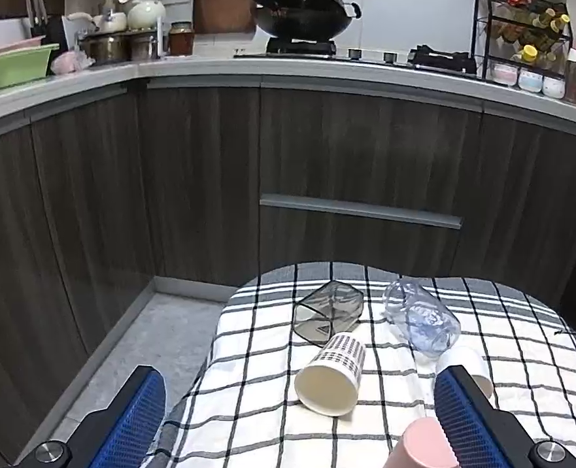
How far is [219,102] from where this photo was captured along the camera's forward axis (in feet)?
3.514

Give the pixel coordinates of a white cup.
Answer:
(465, 363)

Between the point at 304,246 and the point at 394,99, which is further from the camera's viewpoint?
the point at 304,246

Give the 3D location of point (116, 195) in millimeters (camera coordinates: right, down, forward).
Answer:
(-498, -118, 1086)

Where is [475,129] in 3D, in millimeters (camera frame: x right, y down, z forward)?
(496, -286, 963)

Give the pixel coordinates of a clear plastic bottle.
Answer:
[420,317]

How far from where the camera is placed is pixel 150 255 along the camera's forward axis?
52.77 inches

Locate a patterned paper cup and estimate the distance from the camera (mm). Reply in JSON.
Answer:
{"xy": [332, 373], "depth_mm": 410}

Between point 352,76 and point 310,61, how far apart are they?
0.366ft

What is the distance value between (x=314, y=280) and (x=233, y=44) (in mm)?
1221

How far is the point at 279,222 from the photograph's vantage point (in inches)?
47.44

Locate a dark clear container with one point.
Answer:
(329,312)

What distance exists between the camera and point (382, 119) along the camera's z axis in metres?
1.009

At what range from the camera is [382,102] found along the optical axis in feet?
3.247

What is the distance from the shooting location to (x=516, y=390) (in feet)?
1.484

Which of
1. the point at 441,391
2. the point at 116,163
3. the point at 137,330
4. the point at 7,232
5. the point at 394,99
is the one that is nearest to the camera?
the point at 441,391

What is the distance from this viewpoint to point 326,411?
42.9 centimetres

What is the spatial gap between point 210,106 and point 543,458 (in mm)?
1133

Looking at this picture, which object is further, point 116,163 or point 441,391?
point 116,163

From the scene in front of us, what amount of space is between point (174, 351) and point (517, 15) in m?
1.632

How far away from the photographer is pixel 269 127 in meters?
1.081
